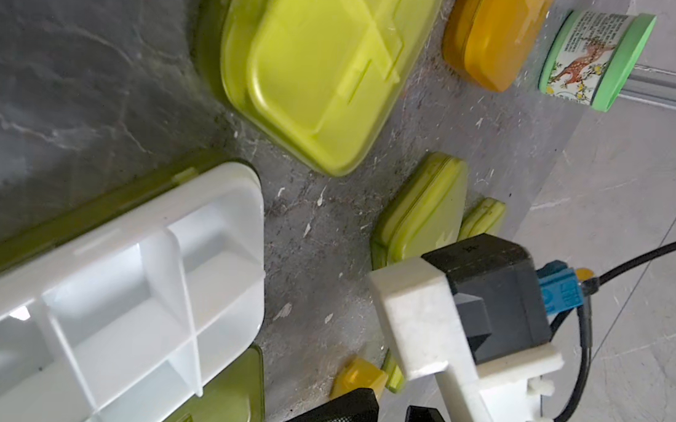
- Tell me how far into the scene pixel (246, 336) sits, measured from the camera. A rough figure will do. Say it as you would aloud.
- One hundred twenty-three millimetres.
- Is pixel (521, 207) less than 2000 millimetres out from the lens? True or false?
- True.
- i need the depth for pixel (54, 222)
A rough figure will do. Say it as you would aloud.
- Seventy-seven millimetres.
- distance from camera to pixel (659, 277)? A rough figure will do. Say it as you would aloud.
- Seven hundred thirty-one millimetres.
- Judging by depth only, is pixel (483, 39) nearer to the viewer than pixel (75, 298)? True or false?
- False.
- Tell me the distance from the viewpoint to pixel (389, 130). A rough figure will do. Say it as you would aloud.
- One hundred ninety-six millimetres.
